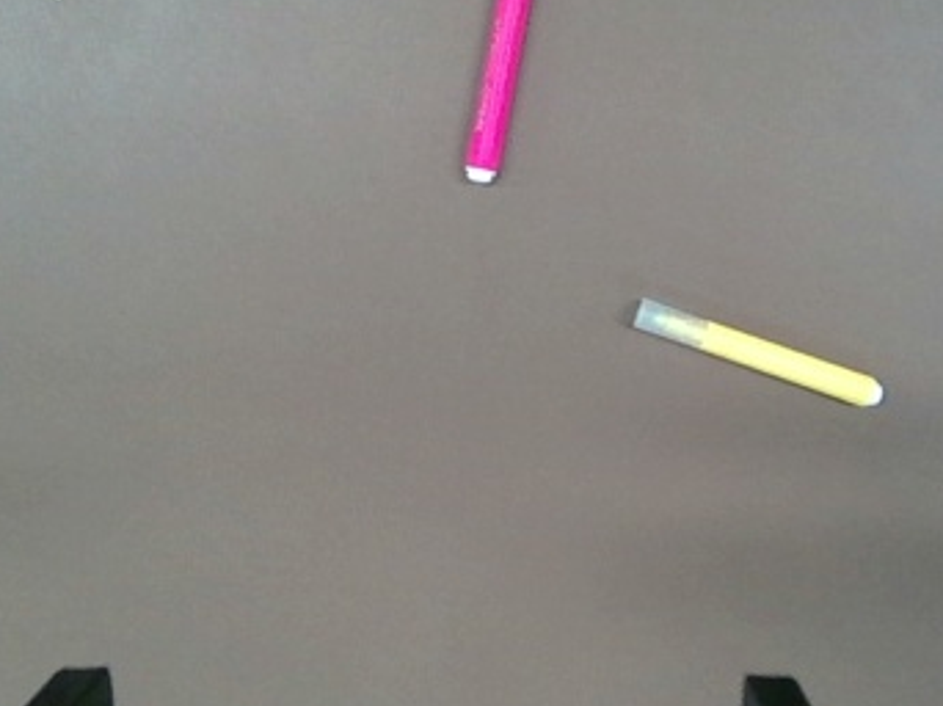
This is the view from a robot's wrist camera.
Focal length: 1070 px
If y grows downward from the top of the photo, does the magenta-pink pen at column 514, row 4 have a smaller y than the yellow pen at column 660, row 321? yes
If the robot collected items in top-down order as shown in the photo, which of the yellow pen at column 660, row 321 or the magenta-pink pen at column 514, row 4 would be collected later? the yellow pen
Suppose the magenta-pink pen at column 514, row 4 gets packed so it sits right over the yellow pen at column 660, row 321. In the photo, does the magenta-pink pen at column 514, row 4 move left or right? right
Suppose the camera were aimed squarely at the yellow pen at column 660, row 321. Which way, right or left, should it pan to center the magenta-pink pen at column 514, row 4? left
